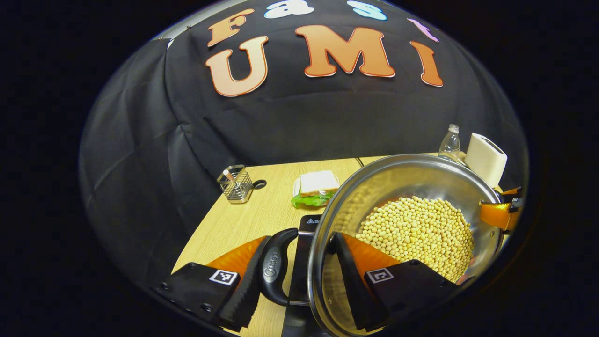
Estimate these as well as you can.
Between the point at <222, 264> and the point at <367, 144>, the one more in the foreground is the point at <222, 264>.
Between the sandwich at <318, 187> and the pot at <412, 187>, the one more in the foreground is the pot.
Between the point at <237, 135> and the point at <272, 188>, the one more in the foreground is the point at <272, 188>.
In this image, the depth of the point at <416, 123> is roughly 0.47m.
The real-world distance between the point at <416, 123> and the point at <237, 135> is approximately 0.83m.
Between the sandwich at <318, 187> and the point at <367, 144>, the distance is 0.36m.
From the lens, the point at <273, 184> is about 0.52m away.
